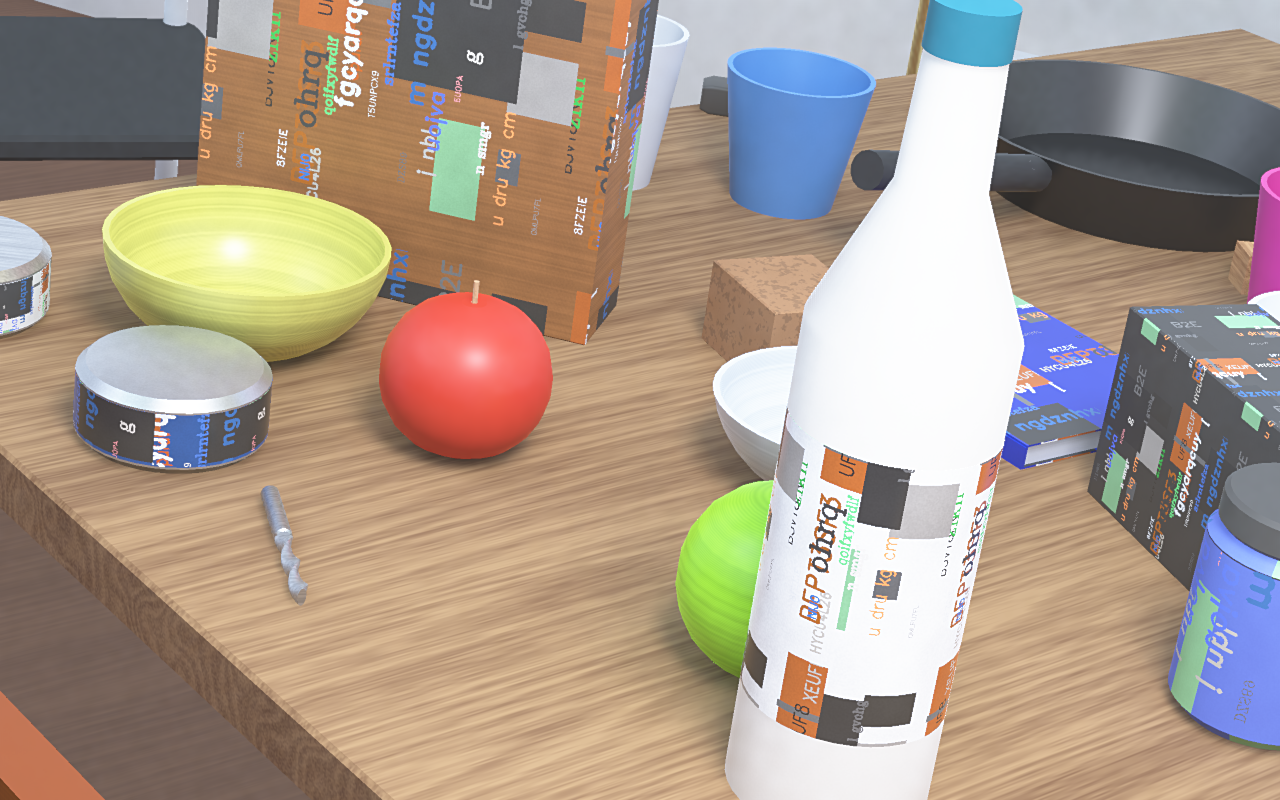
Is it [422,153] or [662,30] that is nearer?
[422,153]

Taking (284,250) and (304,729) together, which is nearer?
(304,729)

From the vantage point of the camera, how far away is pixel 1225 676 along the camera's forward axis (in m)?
1.018

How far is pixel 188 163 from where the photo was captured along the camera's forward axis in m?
4.071

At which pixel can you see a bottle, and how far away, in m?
(888,455), 0.867 m

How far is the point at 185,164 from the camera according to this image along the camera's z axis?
4.065 metres

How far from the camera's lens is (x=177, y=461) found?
3.639 ft

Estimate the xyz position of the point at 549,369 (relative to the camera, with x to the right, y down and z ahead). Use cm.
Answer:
(-4.0, -1.4, 115.3)

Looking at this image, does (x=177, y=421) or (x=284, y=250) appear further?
(x=284, y=250)

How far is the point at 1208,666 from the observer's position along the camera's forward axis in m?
1.023

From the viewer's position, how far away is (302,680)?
0.981m

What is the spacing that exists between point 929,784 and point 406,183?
47.3cm

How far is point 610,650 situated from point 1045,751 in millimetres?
174

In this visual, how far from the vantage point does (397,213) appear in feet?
4.248

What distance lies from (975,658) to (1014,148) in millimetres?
536

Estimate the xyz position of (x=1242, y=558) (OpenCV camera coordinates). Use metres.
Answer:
(0.232, 0.061, 1.002)

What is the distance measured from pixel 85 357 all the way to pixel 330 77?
22.3cm

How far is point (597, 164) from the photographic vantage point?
49.44 inches
